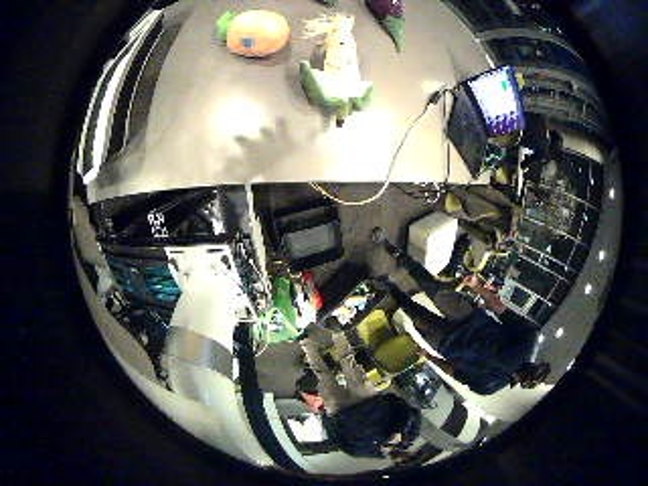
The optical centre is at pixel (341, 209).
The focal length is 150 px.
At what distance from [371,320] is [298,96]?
230.6 centimetres

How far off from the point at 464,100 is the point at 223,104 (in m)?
0.724

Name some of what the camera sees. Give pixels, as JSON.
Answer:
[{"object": "lit screen", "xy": [489, 112]}, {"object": "purple toy", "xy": [387, 11]}]

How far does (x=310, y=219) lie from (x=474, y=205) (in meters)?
1.500

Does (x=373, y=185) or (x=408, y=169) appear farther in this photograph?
(x=373, y=185)

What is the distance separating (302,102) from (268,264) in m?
1.044

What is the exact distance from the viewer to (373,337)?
1.493 meters

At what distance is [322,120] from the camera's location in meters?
0.261

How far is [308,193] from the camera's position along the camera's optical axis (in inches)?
38.48

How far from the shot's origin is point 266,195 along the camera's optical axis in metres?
0.877

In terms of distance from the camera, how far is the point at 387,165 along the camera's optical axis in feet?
1.134

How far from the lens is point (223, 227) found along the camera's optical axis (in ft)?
1.650

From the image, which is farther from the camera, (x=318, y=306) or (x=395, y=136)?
(x=318, y=306)

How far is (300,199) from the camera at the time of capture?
3.174 ft

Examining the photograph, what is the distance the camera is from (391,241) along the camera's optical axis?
139.0cm

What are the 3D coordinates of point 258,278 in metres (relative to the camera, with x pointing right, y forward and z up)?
(-0.420, 0.629, -0.372)

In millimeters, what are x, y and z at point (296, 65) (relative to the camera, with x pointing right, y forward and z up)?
(-87, 209, 249)

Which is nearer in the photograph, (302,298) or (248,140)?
(248,140)
